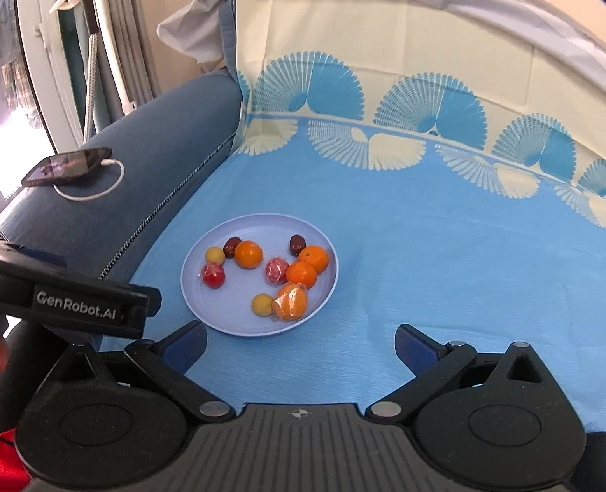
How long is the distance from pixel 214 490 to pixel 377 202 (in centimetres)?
48.9

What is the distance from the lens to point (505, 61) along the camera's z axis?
445 millimetres

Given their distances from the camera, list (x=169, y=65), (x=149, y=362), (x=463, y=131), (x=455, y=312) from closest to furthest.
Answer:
(x=149, y=362) < (x=455, y=312) < (x=463, y=131) < (x=169, y=65)

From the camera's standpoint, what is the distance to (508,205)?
0.47 meters

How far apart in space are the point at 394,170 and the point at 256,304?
397mm

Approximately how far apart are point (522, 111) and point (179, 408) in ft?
2.63

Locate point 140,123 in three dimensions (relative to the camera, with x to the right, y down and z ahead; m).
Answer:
(-0.286, -0.220, 0.425)

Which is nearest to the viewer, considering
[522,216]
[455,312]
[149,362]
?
[149,362]

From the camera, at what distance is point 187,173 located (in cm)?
49.7

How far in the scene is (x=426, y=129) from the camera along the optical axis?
1.990 feet

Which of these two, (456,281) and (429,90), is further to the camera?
(429,90)

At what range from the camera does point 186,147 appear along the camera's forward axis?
48.4 centimetres

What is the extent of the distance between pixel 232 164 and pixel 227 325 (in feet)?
1.25

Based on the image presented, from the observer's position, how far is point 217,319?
327 millimetres

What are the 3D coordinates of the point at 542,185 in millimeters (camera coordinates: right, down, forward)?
(583, -154, 517)

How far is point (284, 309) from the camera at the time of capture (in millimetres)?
312

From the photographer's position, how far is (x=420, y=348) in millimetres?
103

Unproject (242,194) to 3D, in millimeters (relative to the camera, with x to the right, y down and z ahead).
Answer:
(-110, -95, 515)

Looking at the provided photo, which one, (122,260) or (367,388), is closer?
(367,388)

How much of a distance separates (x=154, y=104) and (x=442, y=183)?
603 mm

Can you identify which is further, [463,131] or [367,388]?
[463,131]

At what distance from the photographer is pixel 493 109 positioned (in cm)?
52.2

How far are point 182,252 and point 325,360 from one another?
0.840 ft
